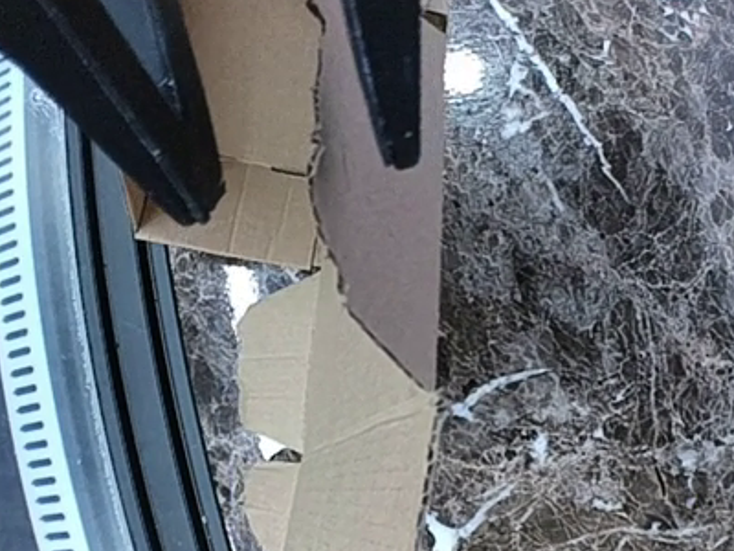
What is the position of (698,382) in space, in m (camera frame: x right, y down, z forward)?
(0.169, 0.054, 0.288)

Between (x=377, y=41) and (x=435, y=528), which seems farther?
(x=435, y=528)

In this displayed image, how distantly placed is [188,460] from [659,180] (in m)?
0.292

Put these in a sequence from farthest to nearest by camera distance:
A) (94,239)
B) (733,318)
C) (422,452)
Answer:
(94,239) > (733,318) > (422,452)

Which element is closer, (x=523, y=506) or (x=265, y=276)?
(x=523, y=506)

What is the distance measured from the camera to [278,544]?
30.2 cm

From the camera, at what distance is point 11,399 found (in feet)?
1.089

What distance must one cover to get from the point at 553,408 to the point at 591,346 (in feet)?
0.120

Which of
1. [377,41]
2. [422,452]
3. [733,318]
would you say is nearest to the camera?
[377,41]

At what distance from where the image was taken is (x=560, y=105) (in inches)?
12.34

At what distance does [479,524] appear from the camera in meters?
0.294

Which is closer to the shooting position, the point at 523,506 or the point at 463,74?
the point at 523,506

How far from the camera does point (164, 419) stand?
0.321m

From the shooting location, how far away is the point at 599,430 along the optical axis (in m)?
0.292

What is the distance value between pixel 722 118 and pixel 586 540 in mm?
238

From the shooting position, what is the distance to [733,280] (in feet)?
0.955

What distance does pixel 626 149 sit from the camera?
1.005 ft

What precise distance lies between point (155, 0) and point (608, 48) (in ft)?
0.979

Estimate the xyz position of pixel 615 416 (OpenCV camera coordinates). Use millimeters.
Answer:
(124, 70, 292)

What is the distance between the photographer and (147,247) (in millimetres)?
339

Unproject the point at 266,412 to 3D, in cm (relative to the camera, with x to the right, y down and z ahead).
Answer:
(-5.0, 6.8, 30.8)

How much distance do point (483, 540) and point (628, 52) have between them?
10.70 inches

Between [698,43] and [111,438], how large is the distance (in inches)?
15.65
